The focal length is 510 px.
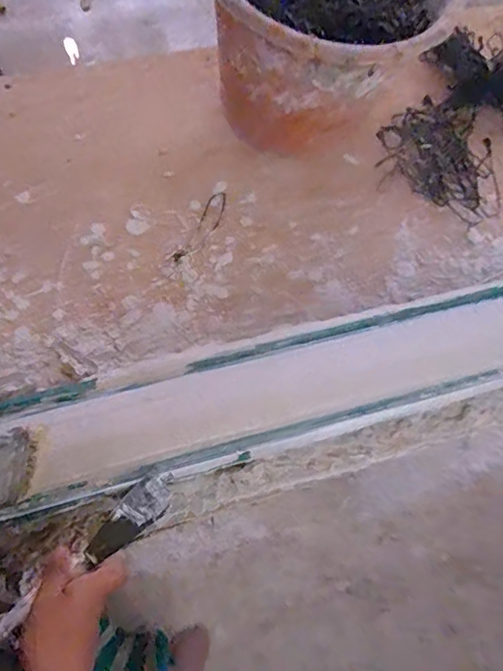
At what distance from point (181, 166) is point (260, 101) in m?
0.124

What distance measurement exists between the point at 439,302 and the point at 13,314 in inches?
18.05

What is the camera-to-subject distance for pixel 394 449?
0.544 metres

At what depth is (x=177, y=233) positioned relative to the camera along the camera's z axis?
0.606 m

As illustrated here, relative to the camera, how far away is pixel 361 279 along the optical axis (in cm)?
62.3

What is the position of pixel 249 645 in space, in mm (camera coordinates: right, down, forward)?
(-6, 748, 1186)

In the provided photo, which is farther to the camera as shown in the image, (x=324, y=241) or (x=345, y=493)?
(x=345, y=493)

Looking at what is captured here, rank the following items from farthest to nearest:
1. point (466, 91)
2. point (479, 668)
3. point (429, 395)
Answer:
point (479, 668) > point (466, 91) > point (429, 395)

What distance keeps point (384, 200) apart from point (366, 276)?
11.5cm

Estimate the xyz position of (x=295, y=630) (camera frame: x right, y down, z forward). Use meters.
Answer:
(0.105, 0.725, 1.220)

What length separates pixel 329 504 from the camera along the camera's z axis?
1.295 m

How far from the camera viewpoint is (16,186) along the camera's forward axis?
0.594m

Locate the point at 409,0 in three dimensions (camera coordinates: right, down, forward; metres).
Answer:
(0.166, -0.359, 0.586)

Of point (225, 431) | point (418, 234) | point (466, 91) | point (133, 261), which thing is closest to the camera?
point (225, 431)

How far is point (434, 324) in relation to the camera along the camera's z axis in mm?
546

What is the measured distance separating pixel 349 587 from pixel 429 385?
0.950 meters

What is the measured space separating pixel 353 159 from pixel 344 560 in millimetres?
1001

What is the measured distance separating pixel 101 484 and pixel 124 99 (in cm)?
50.0

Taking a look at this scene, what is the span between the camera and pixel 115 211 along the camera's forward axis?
0.603 m

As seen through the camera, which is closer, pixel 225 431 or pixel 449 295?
pixel 225 431

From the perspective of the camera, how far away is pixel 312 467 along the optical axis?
20.57 inches

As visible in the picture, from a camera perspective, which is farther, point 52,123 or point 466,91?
point 466,91

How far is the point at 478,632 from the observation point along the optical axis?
127.9cm
